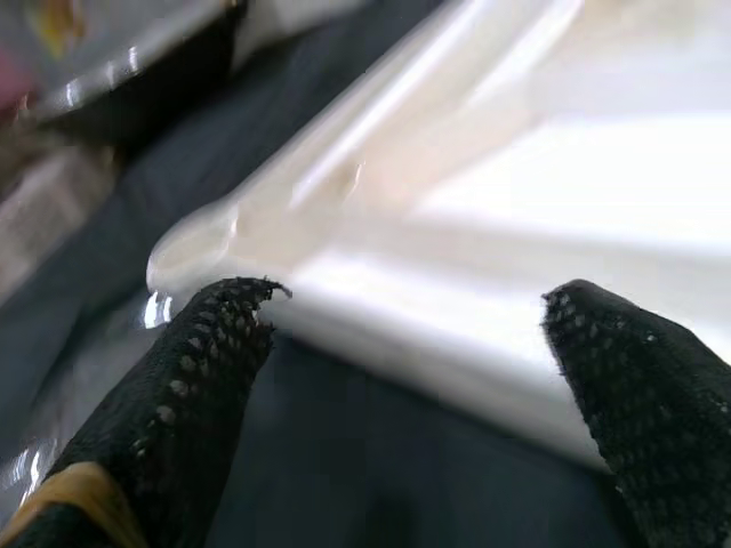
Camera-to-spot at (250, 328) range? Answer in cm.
8.8
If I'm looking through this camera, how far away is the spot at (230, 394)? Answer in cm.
7.7
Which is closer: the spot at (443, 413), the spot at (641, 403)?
spot at (641, 403)
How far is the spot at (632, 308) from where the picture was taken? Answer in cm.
7.9
